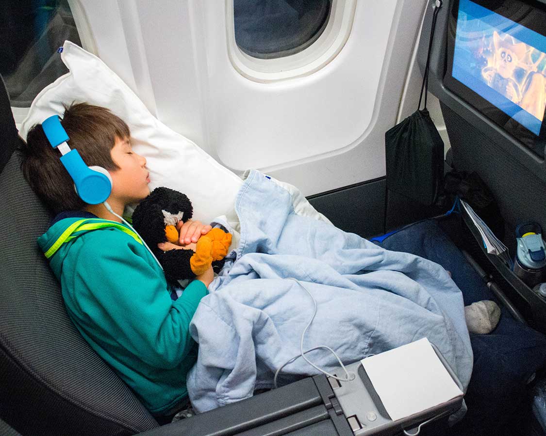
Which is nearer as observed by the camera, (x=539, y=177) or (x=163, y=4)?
(x=539, y=177)

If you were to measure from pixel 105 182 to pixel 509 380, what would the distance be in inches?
47.7

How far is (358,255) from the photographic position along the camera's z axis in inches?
52.7

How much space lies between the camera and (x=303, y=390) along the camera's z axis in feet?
2.90

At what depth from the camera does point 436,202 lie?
1566mm

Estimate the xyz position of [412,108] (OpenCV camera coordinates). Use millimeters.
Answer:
(576, -453, 1829)

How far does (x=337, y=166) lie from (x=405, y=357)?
1129 millimetres

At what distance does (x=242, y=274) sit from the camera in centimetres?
125

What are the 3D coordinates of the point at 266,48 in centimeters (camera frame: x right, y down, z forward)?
(-3, -64, 167)

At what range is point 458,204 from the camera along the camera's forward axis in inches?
60.9

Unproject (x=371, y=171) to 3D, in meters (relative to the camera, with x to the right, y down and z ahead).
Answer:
(0.44, -0.21, 1.99)

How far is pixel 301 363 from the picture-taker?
101cm

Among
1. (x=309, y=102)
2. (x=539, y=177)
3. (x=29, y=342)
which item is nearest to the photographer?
(x=29, y=342)

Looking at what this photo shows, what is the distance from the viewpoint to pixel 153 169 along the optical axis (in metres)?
1.41

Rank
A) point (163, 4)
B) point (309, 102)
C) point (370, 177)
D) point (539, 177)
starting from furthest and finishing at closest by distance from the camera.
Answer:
point (370, 177) > point (309, 102) > point (163, 4) > point (539, 177)

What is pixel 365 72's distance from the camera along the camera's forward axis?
170 cm

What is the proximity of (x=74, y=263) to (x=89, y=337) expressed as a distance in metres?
0.18

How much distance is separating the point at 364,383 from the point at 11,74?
1.32 m

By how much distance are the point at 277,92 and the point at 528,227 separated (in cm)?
94

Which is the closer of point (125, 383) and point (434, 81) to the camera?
point (125, 383)

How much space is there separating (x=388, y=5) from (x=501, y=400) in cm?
132

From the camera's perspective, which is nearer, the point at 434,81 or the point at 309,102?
the point at 434,81

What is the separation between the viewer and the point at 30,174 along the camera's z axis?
111 centimetres
